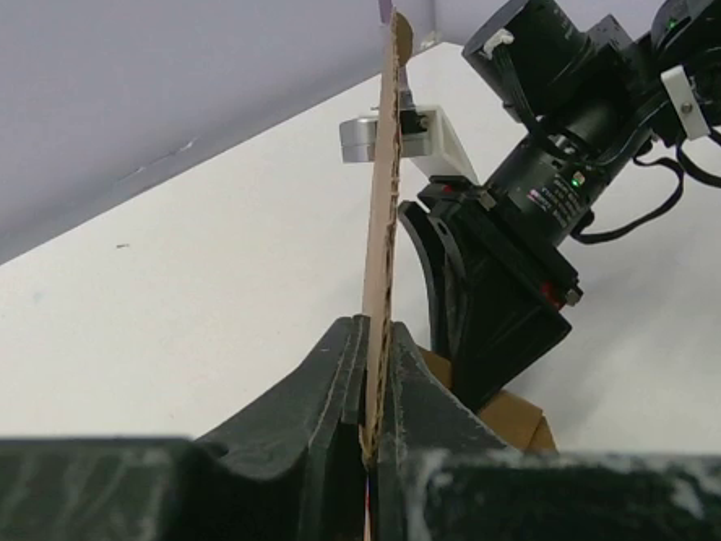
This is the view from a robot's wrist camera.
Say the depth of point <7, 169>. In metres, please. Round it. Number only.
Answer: 0.64
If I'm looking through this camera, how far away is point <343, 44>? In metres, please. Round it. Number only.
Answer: 0.88
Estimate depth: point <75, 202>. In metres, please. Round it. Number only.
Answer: 0.70
